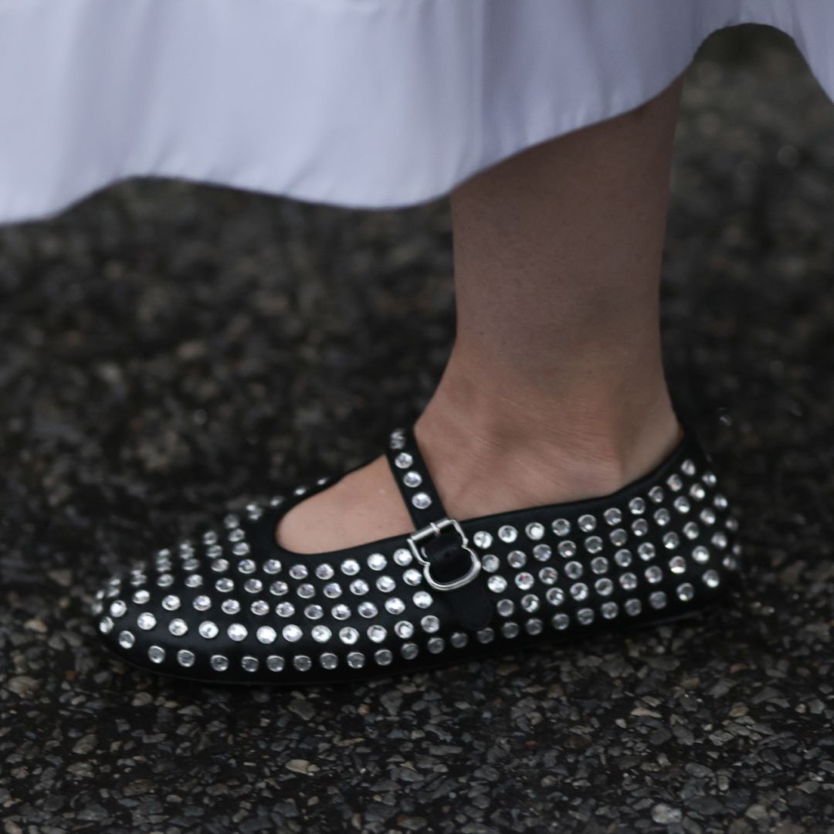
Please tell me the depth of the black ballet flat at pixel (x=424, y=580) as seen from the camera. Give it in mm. approximately 703 mm
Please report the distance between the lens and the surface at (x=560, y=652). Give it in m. approximately 0.736 m
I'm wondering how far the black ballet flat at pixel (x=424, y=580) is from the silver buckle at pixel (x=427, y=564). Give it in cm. approximately 0.8 cm
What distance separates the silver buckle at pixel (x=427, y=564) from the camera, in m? approximately 0.699 m
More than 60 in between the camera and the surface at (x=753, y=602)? no
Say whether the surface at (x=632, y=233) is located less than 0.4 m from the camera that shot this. no
